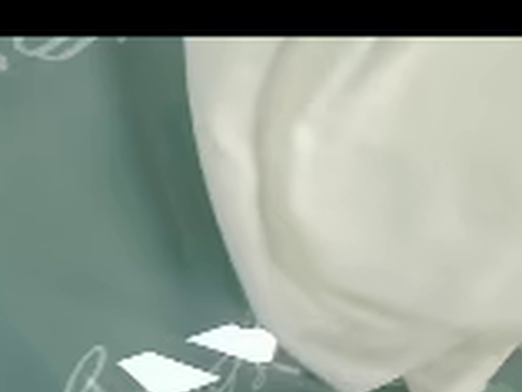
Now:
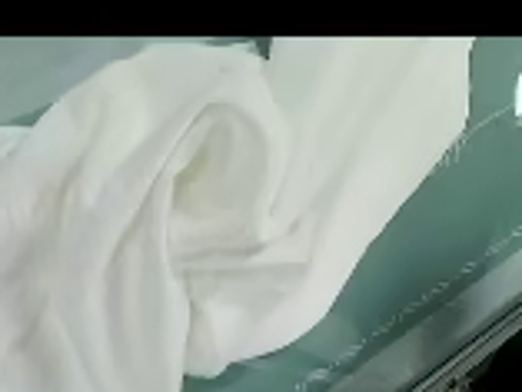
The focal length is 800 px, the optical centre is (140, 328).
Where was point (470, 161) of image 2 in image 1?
out of view
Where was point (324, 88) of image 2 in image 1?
out of view
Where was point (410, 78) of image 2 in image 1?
out of view
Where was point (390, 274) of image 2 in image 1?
out of view
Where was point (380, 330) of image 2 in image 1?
out of view
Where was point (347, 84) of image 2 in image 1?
out of view
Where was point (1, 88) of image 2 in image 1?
out of view
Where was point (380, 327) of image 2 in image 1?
out of view
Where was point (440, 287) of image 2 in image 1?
out of view
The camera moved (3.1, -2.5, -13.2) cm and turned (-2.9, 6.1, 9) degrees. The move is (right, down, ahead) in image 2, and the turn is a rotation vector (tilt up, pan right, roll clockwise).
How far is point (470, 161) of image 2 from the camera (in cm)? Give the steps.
Match in image 1: out of view, so can't triangulate
Depth by eye ≈ 57.8 cm
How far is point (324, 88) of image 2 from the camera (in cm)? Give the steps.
Match in image 1: out of view, so can't triangulate
Depth by eye ≈ 45.8 cm
